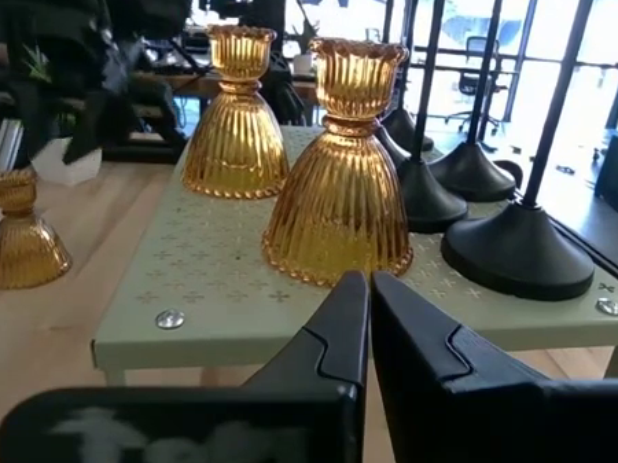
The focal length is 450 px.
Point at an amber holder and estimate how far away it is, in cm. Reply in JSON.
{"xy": [26, 256], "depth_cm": 39.3}
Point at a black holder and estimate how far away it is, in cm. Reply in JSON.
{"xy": [466, 172], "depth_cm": 29.3}
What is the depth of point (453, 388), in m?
0.06
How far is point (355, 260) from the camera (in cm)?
18.4
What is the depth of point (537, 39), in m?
4.00
